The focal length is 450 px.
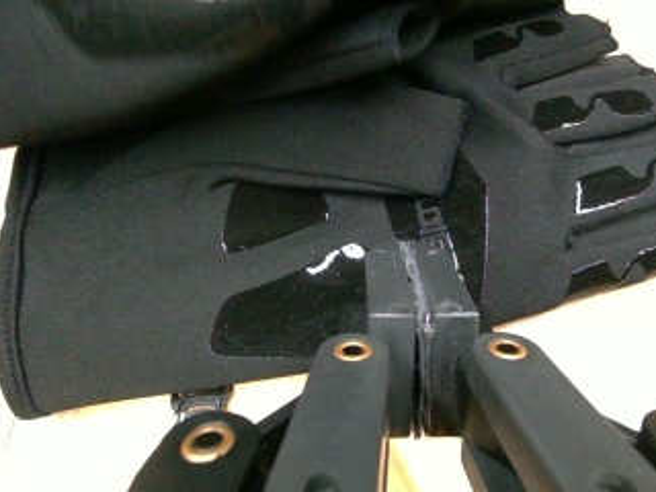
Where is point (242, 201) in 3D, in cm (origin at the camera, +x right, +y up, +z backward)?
(-2.4, 1.3, -13.2)

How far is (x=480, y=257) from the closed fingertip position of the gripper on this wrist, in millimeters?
21

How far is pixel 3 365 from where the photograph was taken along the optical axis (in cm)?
11.3

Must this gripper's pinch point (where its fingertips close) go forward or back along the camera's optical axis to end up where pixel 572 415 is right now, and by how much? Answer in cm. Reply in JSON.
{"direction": "back", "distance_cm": 5.9}

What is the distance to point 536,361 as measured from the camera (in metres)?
0.062

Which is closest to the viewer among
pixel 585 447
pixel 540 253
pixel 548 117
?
pixel 585 447

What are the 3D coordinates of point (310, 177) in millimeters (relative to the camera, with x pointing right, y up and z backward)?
(-5, 20, -133)

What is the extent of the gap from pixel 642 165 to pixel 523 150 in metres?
0.034

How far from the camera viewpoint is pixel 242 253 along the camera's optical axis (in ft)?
0.403

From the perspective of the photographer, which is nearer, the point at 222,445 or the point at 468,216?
the point at 222,445

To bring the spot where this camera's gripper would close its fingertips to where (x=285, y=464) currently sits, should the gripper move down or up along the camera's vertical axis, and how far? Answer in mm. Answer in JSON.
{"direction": "down", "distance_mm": 17}

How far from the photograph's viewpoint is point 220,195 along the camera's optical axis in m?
0.134

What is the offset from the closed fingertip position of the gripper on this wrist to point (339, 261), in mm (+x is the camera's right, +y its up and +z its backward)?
(-15, 2, -5)

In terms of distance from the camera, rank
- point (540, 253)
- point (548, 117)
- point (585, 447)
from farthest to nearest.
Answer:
point (548, 117), point (540, 253), point (585, 447)

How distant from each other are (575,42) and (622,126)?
4.6 centimetres

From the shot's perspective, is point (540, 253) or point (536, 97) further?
point (536, 97)

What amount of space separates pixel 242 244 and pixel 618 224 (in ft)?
0.335

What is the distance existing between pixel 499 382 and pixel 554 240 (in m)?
0.068

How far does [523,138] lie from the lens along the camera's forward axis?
0.422 ft

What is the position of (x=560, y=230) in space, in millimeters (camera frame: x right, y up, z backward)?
(62, 4, -114)

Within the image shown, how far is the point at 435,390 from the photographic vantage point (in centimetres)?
7.4

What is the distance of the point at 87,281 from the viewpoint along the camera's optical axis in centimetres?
12.1

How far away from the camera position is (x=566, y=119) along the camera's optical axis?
132 millimetres

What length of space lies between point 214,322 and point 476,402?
0.069m

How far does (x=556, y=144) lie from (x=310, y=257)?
8.2cm

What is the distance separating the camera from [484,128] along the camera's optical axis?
13.6 centimetres

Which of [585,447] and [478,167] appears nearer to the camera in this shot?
[585,447]
